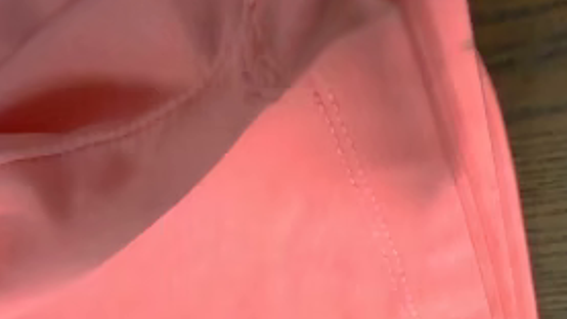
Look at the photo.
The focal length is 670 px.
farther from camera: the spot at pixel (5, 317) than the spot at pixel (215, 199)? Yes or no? Yes.
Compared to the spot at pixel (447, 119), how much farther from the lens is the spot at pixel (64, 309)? 4.9 cm.
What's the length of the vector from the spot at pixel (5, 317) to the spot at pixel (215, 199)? 6.6 cm.
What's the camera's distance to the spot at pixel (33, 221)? 15.8 cm.
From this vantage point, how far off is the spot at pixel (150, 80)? 13.6 cm.
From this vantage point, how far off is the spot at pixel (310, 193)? 13.8 cm.
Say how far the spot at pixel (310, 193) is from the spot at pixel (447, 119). 3.3 cm.
